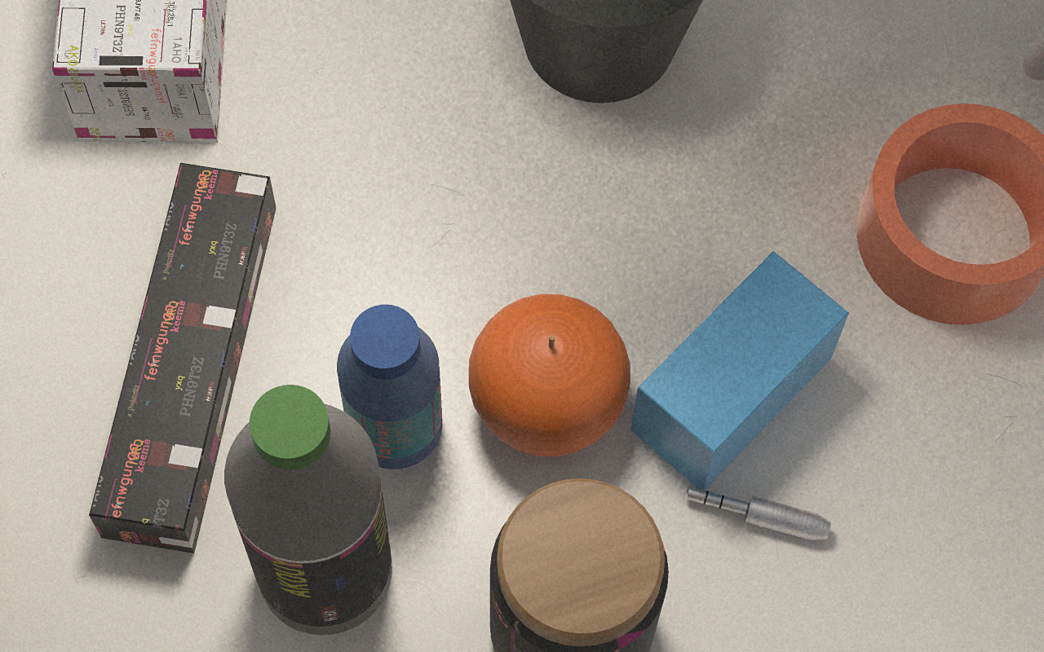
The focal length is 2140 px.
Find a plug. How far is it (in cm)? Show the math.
Location: (768, 514)
Edge pixels: (687, 492), (828, 530)
Span in pixels = sqrt((828 - 687)**2 + (530 - 492)**2) = 146 px
Actual span ~ 6.8 cm
Distance = focal length * actual span / span in pixels = 2140 * 6.8 / 146 = 99.7 cm
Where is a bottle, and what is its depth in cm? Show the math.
Location: (310, 511)
Edge pixels: (240, 533), (380, 485)
Span in pixels = sqrt((380 - 240)**2 + (533 - 485)**2) = 148 px
Actual span ~ 6.0 cm
Distance = focal length * actual span / span in pixels = 2140 * 6.0 / 148 = 86.8 cm
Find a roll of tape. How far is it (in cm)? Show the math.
Location: (920, 268)
Edge pixels: (950, 104), (950, 323)
Span in pixels = 323 - 104 = 219 px
Actual span ~ 10.6 cm
Distance = focal length * actual span / span in pixels = 2140 * 10.6 / 219 = 103.6 cm
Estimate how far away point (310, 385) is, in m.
1.027
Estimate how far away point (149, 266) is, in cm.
105.0
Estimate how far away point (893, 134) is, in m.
1.031
